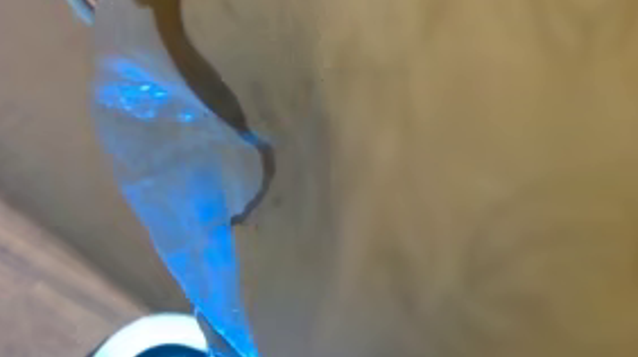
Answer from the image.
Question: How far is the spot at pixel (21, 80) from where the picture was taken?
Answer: ~11.9 inches

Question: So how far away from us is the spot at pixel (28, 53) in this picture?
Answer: ~11.6 inches

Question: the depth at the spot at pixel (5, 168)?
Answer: ~12.7 inches

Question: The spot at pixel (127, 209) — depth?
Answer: ~12.4 inches

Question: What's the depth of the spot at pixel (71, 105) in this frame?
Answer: ~11.8 inches

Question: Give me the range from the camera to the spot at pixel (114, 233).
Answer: ~12.7 inches

